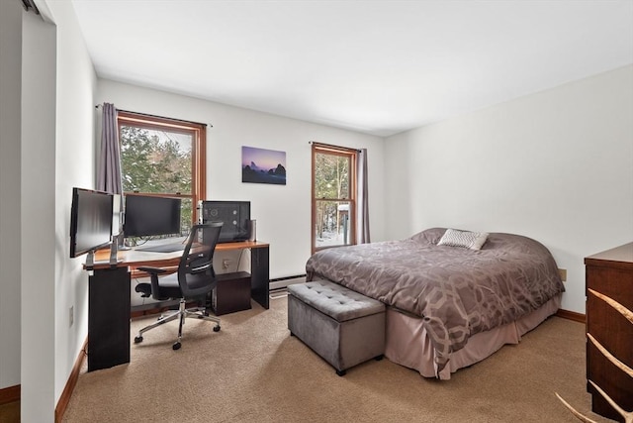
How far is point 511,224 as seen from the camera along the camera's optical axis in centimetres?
358

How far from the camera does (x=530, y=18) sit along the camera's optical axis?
210cm

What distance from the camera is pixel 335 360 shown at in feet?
6.75

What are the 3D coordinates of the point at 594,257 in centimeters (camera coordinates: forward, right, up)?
(167, 163, -27)

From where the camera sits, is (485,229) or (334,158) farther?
(334,158)

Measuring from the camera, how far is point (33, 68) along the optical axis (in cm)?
155

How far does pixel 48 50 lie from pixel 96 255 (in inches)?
63.4

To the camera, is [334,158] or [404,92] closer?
[404,92]

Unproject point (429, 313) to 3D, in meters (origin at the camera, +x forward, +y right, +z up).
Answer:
(1.96, 0.77, -0.70)

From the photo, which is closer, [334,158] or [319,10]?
[319,10]

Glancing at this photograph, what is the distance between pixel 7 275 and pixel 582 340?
450 cm

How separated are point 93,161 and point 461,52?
3.66 meters

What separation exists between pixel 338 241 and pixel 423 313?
3051 mm

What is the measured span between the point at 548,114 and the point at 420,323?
9.76 ft

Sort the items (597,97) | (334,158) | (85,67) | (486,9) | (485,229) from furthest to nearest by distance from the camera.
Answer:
(334,158), (485,229), (597,97), (85,67), (486,9)

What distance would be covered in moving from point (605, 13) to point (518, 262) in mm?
2031

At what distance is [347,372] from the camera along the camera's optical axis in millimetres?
2086

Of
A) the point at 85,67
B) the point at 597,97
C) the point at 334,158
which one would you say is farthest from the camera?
the point at 334,158

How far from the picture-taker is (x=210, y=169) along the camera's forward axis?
3.63m

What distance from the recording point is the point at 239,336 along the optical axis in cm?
266

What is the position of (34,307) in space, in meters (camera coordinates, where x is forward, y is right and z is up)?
(1.53, -1.51, -0.51)

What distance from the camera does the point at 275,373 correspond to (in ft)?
6.79

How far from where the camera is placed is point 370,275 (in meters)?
2.49
